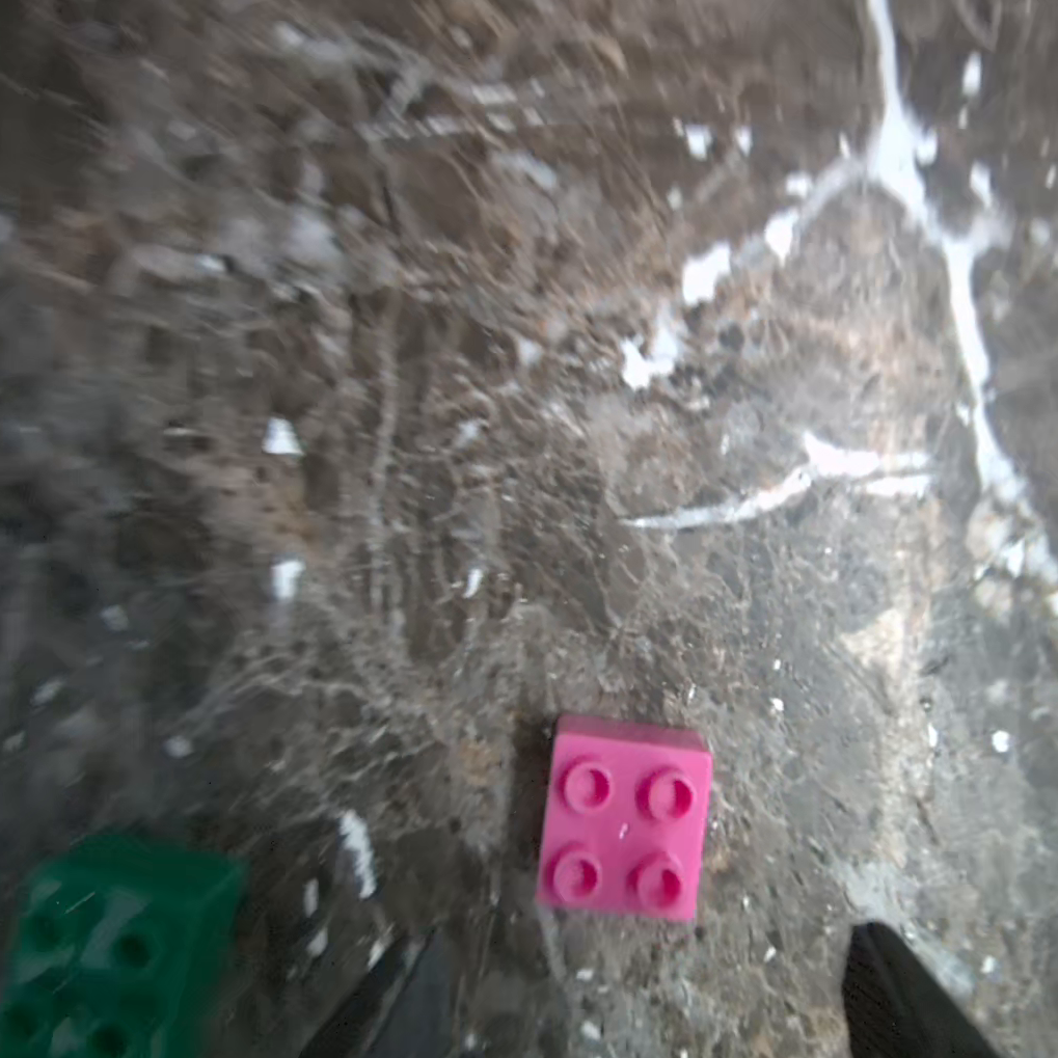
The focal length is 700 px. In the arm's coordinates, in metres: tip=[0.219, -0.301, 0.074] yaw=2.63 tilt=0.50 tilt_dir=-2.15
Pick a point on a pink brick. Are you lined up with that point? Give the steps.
Pink brick: at (620, 815)
Where the gripper would land: (626, 838)
Offset right in the image ~ -0.001 m
Offset up in the image ~ 0.004 m
Image right, in the arm's axes = (cos(yaw), sin(yaw)) = (cos(2.63), sin(2.63)) = (-0.872, 0.490)
Image up, in the arm's axes = (-sin(yaw), cos(yaw)) = (-0.490, -0.872)
Move = offset right * image right + offset up * image up = -0.001 * (-0.872, 0.490) + 0.004 * (-0.490, -0.872) = (-0.001, -0.004) m
Goal = tip + move = (0.219, -0.301) + (-0.001, -0.004) = (0.218, -0.305) m
Distance to move = sqrt((-0.001)**2 + (-0.004)**2) = 0.004 m
Lined up (within 0.02 m)? 0.004 < 0.02, so yes
